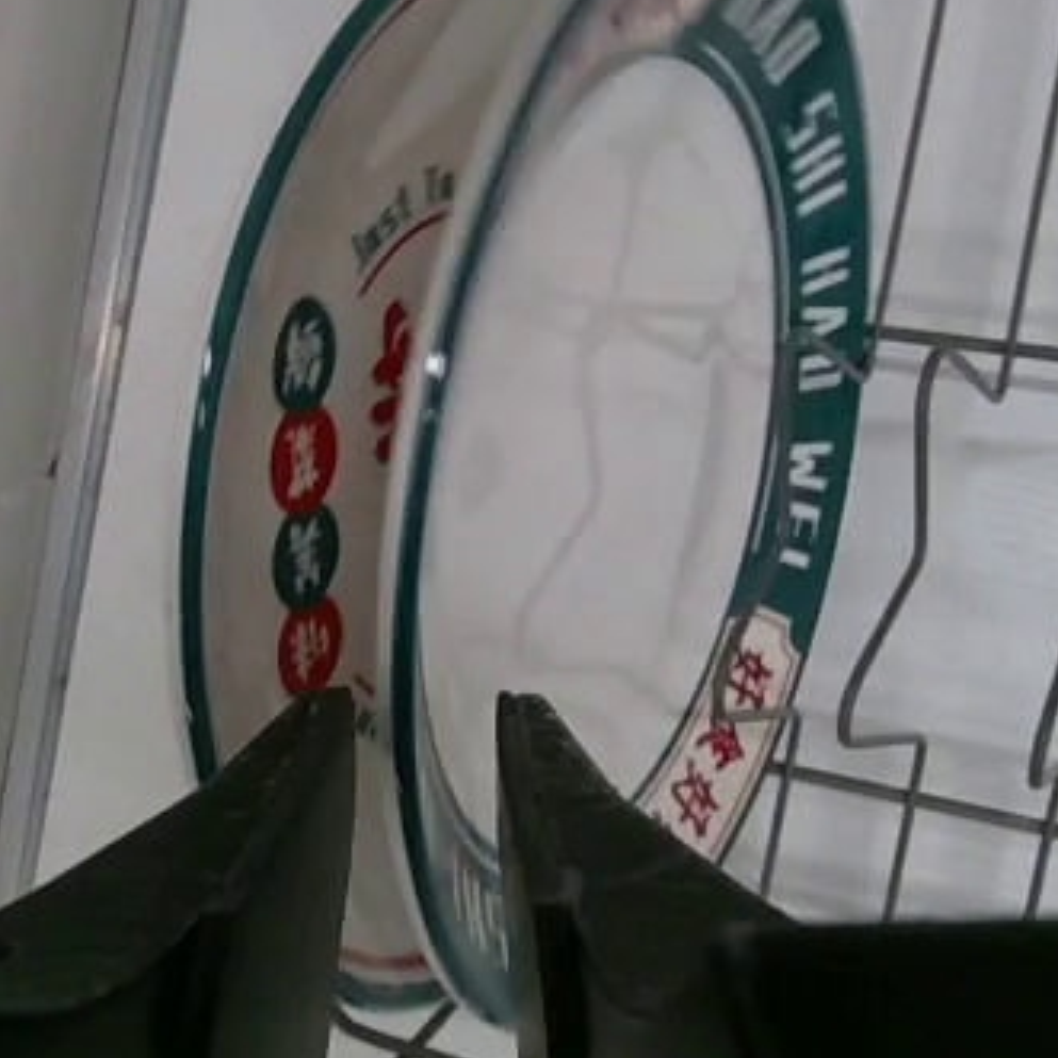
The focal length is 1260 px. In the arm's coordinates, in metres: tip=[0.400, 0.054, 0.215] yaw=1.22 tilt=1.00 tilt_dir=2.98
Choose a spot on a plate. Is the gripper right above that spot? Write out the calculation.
Plate: at (704, 177)
Spot straight below the gripper: (414, 716)
Gap right in the picture ≈ 0.030 m
Gap up in the picture ≈ 0.091 m
Picture right, in the arm's axes = (cos(yaw), sin(yaw)) = (cos(1.22), sin(1.22)) = (0.344, 0.939)
Picture up, in the arm's axes = (-sin(yaw), cos(yaw)) = (-0.939, 0.344)
Move = gap right * picture right + gap up * picture up = 0.030 * (0.344, 0.939) + 0.091 * (-0.939, 0.344) = (-0.075, 0.059) m
Target = tip + move = (0.400, 0.054) + (-0.075, 0.059) = (0.325, 0.113) m
Distance to move = sqrt((-0.075)^2 + 0.059^2) = 0.095 m
Lined up (within 0.02 m)? 0.095 >= 0.02, so no
